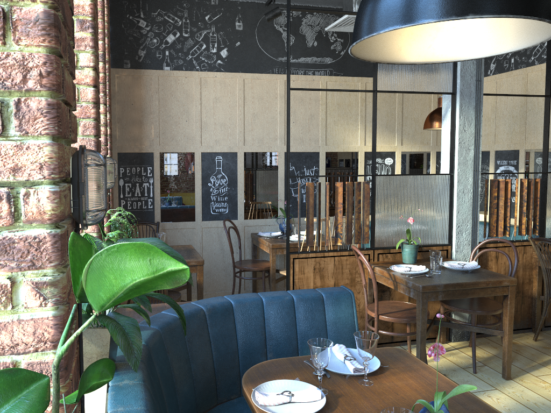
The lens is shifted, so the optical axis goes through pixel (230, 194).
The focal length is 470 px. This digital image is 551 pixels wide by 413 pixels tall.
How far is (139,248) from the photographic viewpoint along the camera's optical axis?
1.16 ft

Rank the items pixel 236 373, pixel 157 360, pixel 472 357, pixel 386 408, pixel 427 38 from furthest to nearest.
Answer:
pixel 472 357, pixel 236 373, pixel 157 360, pixel 427 38, pixel 386 408

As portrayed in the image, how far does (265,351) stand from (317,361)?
716mm

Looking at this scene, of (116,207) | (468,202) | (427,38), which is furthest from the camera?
(116,207)

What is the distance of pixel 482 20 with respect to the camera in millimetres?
1477

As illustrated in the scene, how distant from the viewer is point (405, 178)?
388 centimetres

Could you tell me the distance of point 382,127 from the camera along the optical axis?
5710 millimetres

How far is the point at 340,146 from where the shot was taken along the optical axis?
560cm

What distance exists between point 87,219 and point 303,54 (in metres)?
5.00

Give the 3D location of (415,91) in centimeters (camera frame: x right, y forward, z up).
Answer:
(148, 381, 82)

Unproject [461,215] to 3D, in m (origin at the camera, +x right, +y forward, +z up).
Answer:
(1.92, 3.94, -0.18)

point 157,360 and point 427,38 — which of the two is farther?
point 157,360

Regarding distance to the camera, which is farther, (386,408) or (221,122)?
(221,122)

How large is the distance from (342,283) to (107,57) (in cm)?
280

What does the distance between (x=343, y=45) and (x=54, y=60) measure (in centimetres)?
532

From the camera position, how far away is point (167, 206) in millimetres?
5190

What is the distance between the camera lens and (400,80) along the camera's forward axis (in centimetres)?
381

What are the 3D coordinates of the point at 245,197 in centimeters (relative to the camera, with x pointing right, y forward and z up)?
(17, 538, -3)

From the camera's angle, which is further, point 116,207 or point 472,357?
point 116,207

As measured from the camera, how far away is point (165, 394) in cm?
194

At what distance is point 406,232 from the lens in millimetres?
3714

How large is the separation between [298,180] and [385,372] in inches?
144

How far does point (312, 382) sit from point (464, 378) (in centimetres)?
204
